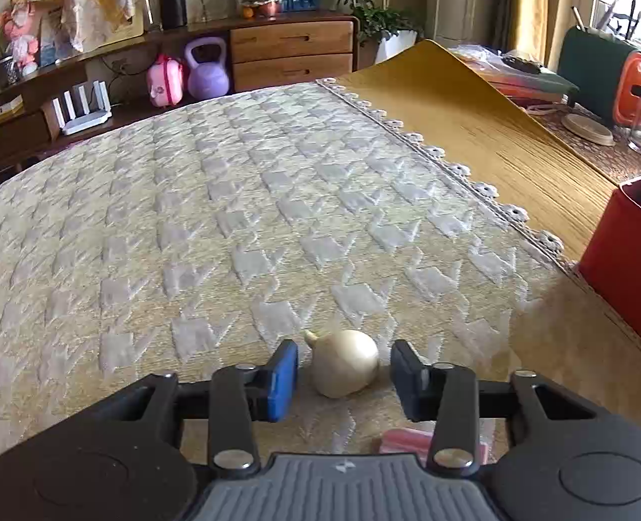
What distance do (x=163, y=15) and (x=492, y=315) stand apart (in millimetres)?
1754

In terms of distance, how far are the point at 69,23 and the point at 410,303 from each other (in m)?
1.804

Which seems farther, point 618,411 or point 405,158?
point 405,158

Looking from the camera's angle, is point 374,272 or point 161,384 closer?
point 161,384

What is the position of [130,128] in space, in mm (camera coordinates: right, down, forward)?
(-237, -161, 400)

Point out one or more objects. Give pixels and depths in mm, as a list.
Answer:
- cream garlic-shaped bulb (344, 363): 147 mm

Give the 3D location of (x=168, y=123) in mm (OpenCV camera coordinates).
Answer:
(-181, -160, 395)

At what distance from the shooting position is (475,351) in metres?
0.169

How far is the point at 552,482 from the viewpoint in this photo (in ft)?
0.153

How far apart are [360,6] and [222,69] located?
672mm

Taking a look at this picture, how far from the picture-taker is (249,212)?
257 millimetres

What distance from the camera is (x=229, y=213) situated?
25.8 cm

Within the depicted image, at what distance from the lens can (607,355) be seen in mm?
157

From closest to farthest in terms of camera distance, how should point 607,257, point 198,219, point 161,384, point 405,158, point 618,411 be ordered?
point 161,384 → point 618,411 → point 607,257 → point 198,219 → point 405,158

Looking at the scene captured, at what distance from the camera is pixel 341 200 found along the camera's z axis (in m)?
0.265

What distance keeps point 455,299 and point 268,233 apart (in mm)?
122

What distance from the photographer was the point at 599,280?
0.614 ft

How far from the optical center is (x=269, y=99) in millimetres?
436
